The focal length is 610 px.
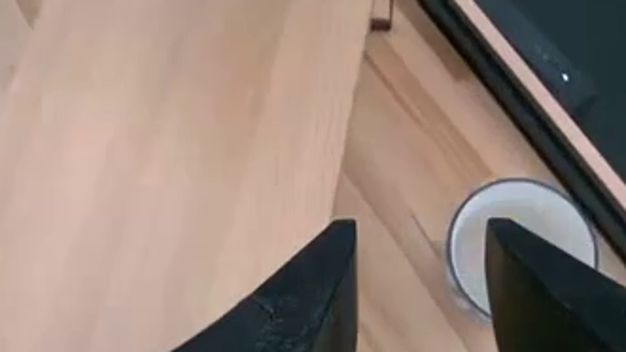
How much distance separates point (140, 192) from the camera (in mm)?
336

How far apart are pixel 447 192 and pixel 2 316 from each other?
11.93 inches

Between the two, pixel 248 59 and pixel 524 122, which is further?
pixel 524 122

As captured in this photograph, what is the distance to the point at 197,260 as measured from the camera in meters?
0.322

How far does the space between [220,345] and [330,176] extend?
26.5cm

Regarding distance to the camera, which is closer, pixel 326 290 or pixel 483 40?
pixel 326 290

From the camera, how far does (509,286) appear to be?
92 millimetres

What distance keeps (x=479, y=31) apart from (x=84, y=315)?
35.8cm

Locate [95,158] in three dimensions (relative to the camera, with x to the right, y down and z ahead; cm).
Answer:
(-11.7, -1.0, 34.4)

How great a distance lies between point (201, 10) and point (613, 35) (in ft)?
4.496

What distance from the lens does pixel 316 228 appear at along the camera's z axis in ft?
1.054

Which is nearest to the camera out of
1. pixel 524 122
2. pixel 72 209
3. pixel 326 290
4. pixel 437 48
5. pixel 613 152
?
pixel 326 290

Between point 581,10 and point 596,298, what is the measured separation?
1.597 metres

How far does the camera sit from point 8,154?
1.144ft

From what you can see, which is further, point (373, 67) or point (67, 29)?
point (373, 67)

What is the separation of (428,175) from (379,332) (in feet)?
0.407

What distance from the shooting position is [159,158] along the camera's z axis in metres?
0.341

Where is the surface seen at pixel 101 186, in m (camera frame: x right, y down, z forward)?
(-0.111, 0.005, 0.338)

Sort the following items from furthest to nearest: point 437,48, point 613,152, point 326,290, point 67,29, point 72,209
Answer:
point 613,152
point 437,48
point 67,29
point 72,209
point 326,290

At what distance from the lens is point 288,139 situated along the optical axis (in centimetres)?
33.8

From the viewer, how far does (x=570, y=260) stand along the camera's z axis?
0.086m

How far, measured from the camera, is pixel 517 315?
0.291 feet

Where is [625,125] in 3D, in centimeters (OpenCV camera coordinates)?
(72.9, -11.6, 137.0)
